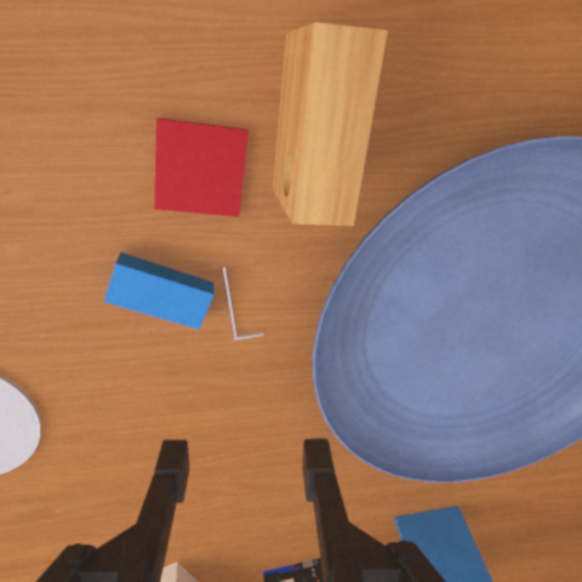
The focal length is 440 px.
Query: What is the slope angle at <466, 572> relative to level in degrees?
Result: 75
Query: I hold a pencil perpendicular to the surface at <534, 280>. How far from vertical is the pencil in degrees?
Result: 0
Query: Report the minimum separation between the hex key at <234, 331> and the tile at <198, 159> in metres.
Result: 0.032
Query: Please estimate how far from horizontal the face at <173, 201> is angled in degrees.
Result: 0
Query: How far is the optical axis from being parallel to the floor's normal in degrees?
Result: 29
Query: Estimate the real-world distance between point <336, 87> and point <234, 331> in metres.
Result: 0.162
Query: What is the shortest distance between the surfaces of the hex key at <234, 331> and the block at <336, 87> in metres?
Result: 0.053
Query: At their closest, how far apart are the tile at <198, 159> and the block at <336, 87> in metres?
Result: 0.016
